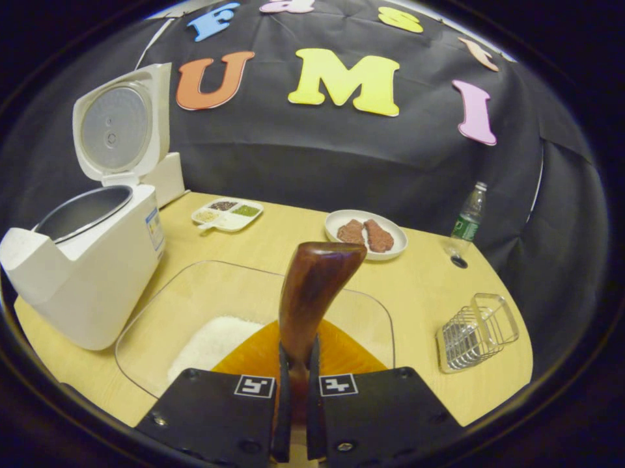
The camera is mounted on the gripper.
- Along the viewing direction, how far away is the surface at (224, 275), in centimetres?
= 32.5
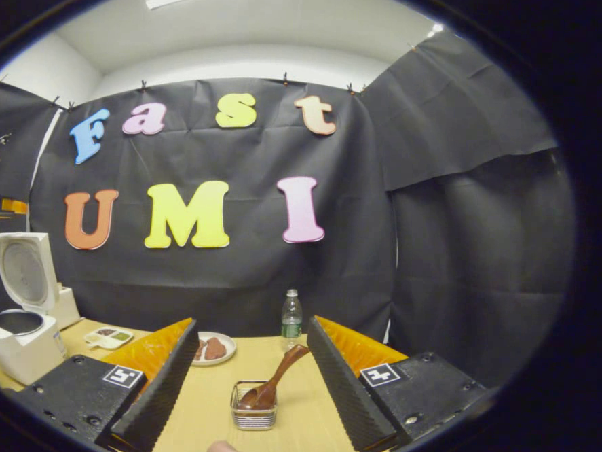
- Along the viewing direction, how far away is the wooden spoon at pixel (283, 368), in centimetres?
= 28.1
